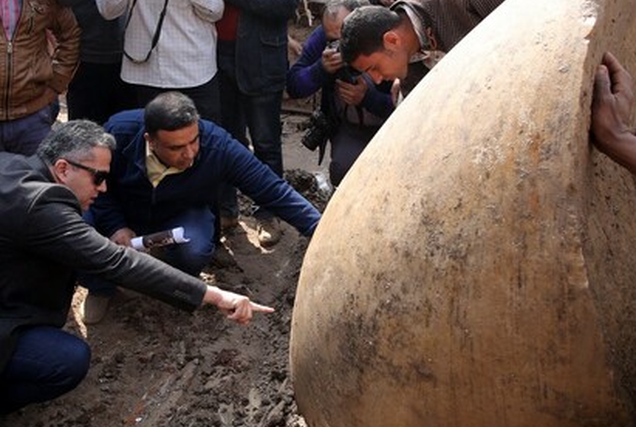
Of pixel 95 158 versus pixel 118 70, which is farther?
pixel 118 70

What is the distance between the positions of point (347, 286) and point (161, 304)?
2.18m

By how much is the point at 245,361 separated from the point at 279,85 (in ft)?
6.09

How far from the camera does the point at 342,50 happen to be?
10.8 ft

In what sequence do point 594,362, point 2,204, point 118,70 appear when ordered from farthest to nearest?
point 118,70
point 2,204
point 594,362

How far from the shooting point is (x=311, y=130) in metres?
5.10

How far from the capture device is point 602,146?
7.06ft

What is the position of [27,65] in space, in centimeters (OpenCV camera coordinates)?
(-156, -79, 434)

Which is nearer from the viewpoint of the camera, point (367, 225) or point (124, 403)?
point (367, 225)

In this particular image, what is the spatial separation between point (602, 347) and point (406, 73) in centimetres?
155

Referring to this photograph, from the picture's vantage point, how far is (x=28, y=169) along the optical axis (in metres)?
3.33

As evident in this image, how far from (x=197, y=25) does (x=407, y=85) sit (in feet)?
5.36

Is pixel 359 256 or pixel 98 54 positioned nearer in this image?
pixel 359 256

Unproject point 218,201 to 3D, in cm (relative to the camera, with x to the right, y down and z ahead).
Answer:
(-59, -7, 485)

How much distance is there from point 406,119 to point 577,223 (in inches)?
25.8

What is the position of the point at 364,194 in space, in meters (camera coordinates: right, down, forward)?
(0.14, -0.06, 2.52)

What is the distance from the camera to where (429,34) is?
10.4ft

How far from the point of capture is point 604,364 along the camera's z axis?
217cm

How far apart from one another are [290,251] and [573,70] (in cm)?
312

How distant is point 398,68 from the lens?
3.26 metres

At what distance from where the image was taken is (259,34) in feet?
16.1

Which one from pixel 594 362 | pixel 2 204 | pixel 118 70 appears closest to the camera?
pixel 594 362

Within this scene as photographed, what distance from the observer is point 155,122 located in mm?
3971
